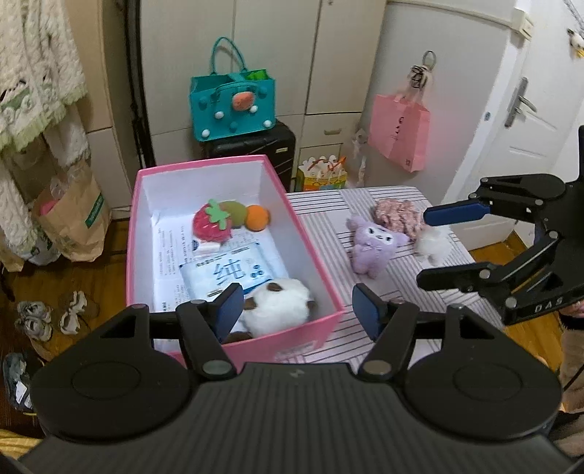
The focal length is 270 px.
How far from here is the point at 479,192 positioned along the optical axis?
0.628ft

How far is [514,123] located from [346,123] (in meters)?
0.846

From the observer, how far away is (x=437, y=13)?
714mm

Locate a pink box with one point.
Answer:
(145, 204)

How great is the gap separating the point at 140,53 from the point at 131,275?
2.877ft

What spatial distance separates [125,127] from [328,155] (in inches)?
41.57

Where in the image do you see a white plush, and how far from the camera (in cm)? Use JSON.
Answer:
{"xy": [277, 304], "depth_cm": 28.5}

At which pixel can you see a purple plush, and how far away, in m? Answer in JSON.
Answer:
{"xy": [372, 244], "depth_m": 0.420}

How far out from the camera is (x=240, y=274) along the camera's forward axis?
0.363 m

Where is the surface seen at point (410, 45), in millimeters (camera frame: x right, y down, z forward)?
(501, -780, 913)

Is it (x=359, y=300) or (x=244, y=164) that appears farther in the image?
(x=244, y=164)

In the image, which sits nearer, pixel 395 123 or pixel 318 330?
pixel 318 330

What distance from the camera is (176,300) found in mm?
335

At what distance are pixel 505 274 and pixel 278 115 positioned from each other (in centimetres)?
116.8

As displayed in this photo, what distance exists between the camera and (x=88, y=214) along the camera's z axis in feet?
2.742

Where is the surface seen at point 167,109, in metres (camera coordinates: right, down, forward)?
(-0.487, -0.442, 0.897)

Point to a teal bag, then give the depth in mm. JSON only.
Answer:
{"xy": [231, 109], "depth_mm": 845}

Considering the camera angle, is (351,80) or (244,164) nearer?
(244,164)

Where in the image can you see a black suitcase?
(255, 149)

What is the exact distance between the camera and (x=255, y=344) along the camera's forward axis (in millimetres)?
223

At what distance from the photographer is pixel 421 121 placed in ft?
2.952

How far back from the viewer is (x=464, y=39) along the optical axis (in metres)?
0.654

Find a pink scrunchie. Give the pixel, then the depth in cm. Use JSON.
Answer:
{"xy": [397, 215], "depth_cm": 47.6}
